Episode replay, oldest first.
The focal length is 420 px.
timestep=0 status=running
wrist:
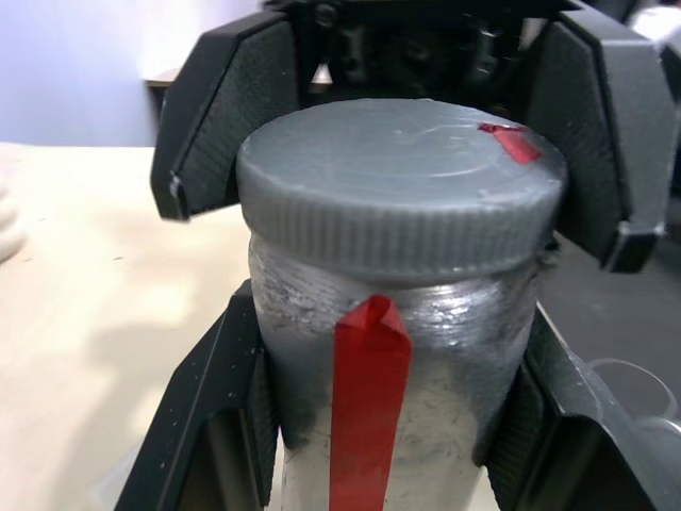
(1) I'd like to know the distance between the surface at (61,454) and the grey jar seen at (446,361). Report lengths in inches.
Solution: Approx. 10.5 in
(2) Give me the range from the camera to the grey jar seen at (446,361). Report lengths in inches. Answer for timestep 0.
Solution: Approx. 2.2 in
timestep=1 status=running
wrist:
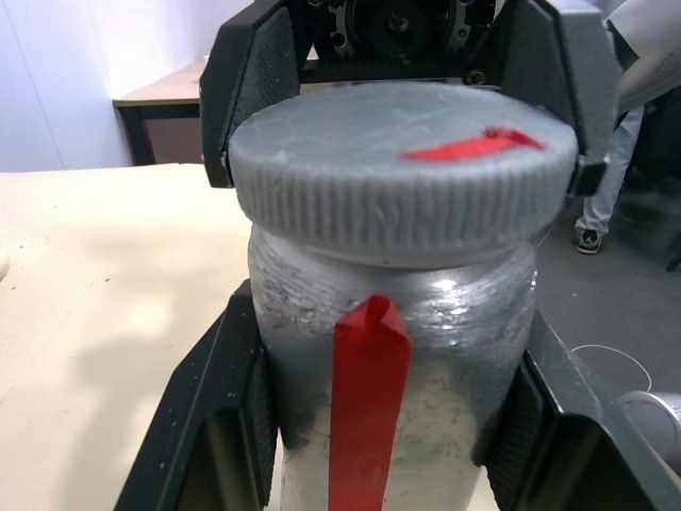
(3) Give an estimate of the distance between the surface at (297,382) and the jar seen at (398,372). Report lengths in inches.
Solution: Approx. 0.7 in
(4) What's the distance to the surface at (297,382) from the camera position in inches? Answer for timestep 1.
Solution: Approx. 2.5 in
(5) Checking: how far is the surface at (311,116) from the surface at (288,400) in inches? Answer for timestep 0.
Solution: Approx. 1.8 in
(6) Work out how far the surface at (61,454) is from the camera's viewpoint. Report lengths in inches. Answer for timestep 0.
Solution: Approx. 9.2 in
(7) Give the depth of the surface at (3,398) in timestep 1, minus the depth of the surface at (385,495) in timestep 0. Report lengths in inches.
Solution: 8.4 in
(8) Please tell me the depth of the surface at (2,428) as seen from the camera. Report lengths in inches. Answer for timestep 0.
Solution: Approx. 9.7 in
